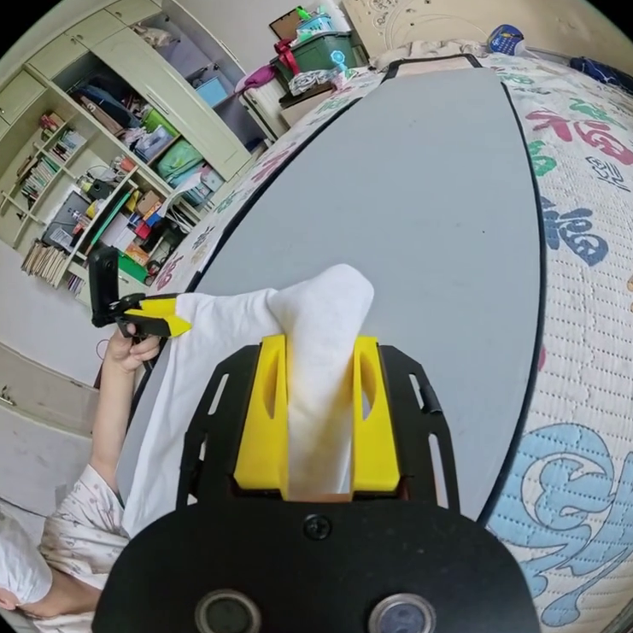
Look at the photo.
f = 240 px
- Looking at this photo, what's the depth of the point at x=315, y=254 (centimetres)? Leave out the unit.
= 33.1
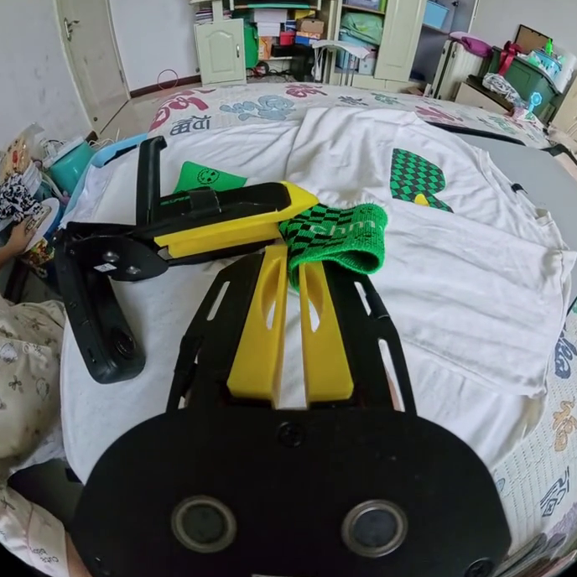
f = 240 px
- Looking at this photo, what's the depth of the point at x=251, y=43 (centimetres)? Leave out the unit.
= 168.9
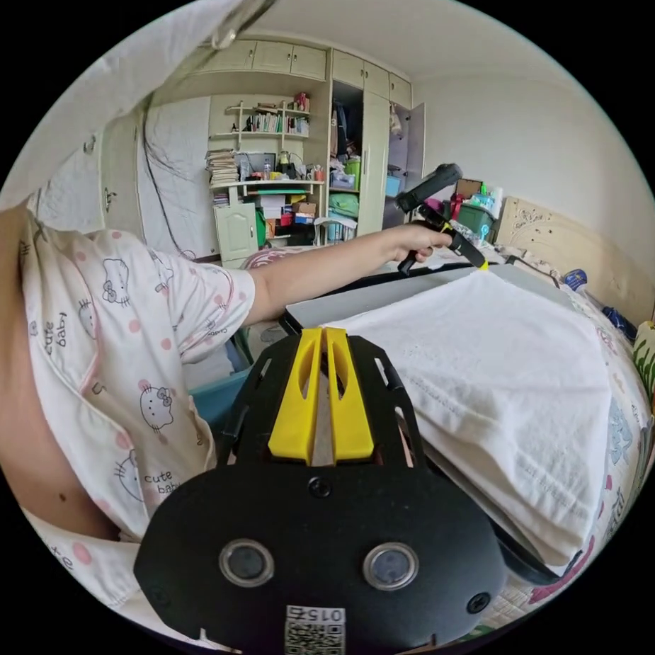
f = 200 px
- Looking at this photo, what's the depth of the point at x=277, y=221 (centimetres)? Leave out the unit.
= 275.8
